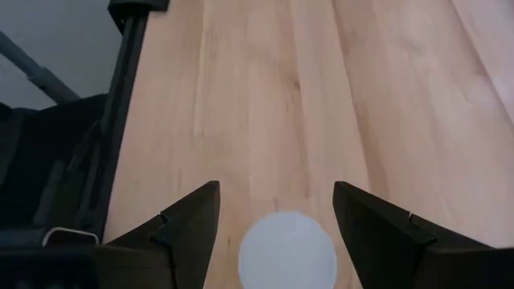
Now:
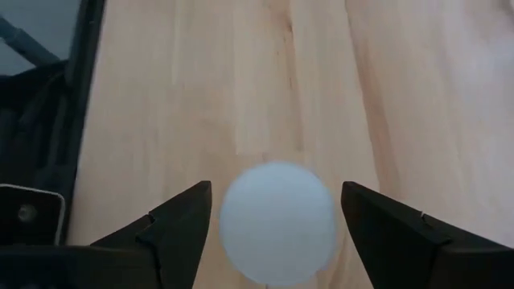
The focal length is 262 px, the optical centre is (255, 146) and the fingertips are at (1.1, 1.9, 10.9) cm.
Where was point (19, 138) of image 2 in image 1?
[67, 185]
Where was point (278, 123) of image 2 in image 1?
[287, 171]
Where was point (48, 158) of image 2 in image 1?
[82, 202]
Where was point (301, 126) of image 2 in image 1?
[307, 175]
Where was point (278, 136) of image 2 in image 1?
[287, 183]
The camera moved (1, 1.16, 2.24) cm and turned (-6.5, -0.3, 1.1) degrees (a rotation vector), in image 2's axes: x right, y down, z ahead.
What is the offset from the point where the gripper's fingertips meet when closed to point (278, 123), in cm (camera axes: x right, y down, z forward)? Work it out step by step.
Same point in image 1: (287, 171)
Lens distortion: small
With the camera's turn undone = (287, 171) rotated by (6.5, 0.3, -1.1) degrees = (288, 141)
Shift in y = 141 - 123 = 18 px
Pixels from centre = 141 - 146 = -5 px
Depth = (focal length × move down - pixels from centre × move ahead) / shift = (262 × 1.16 - (-5) × 2.24) / 18 = (303.92 - (-11.2)) / 18 = 315.12 / 18 = 17.5 cm
Right of the camera = (x - centre x) × depth / focal length = (278 - 255) × 17.5 / 262 = 1.5 cm
Down from the camera = (y - centre y) × depth / focal length = (123 - 146) × 17.5 / 262 = -1.5 cm
From the fingertips = (right, down, depth) - fingertips = (1.5, -1.5, 17.5) - (1.1, 1.9, 10.9) = (0.4, -3.4, 6.6) cm
Would closing now pinch that exact spot? no
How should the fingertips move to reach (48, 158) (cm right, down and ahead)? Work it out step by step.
Same point in image 1: (82, 202)
Lens distortion: small
With the camera's turn undone = (82, 202) rotated by (6.5, 0.3, -1.1) degrees = (88, 175)
Shift in x = 88 - 48 = 40 px
Pixels from centre = 88 - 255 = -167 px
Depth = (focal length × move right - pixels from centre × move ahead) / shift = (262 × 1 - (-167) × 2.24) / 40 = (262 - (-374.08)) / 40 = 636.08 / 40 = 15.9 cm
Right of the camera = (x - centre x) × depth / focal length = (48 - 255) × 15.9 / 262 = -12.6 cm
Down from the camera = (y - centre y) × depth / focal length = (158 - 146) × 15.9 / 262 = 0.7 cm
From the fingertips = (right, down, depth) - fingertips = (-12.6, 0.7, 15.9) - (1.1, 1.9, 10.9) = (-13.7, -1.2, 5.0) cm
Would closing now pinch that exact spot? no
